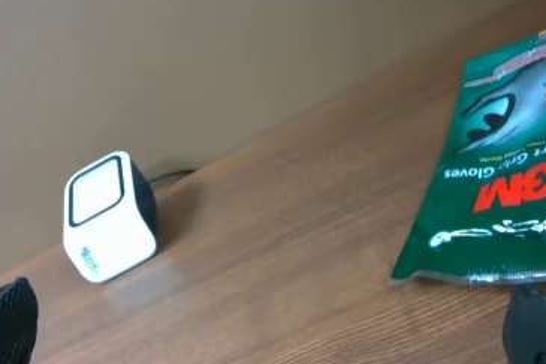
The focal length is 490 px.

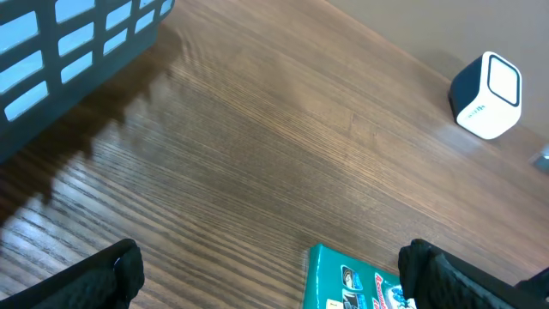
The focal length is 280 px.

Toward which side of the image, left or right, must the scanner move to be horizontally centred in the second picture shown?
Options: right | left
left
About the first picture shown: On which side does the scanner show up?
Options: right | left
left
